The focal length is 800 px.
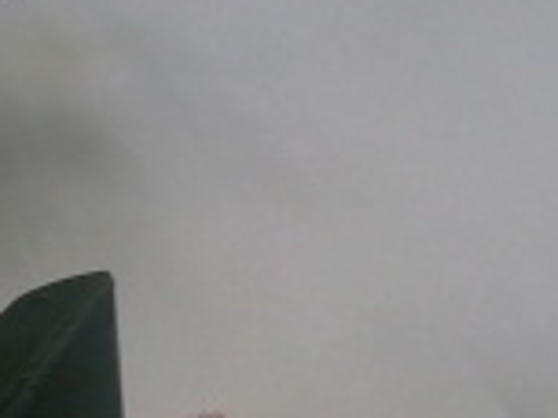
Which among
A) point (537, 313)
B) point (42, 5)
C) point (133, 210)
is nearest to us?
point (537, 313)

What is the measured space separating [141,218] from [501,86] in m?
0.176

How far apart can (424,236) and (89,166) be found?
15.8 cm

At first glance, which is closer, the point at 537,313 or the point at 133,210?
the point at 537,313

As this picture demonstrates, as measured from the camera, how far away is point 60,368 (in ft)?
0.256

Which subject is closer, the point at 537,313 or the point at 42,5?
the point at 537,313

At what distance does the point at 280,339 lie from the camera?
10.77 inches

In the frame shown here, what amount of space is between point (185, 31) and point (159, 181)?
13.5 cm

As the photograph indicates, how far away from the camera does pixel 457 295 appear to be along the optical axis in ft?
0.914

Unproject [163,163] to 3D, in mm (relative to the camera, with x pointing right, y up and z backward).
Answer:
(-52, 20, -362)

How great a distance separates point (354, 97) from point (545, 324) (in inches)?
6.33

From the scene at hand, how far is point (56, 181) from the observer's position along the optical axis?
1.186 ft

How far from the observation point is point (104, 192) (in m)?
0.351

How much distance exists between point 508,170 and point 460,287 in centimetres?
7.0

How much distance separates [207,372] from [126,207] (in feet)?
0.332

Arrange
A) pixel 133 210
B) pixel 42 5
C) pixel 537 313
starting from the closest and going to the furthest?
pixel 537 313 → pixel 133 210 → pixel 42 5

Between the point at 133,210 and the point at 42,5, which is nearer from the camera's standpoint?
the point at 133,210

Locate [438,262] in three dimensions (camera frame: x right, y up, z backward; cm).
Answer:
(5.9, -2.0, -29.3)

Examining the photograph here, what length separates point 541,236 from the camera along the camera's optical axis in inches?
11.63

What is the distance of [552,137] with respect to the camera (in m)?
0.339

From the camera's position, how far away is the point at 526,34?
0.405m

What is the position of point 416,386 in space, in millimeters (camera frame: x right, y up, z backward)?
(44, -57, -251)

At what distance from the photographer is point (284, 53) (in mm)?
423
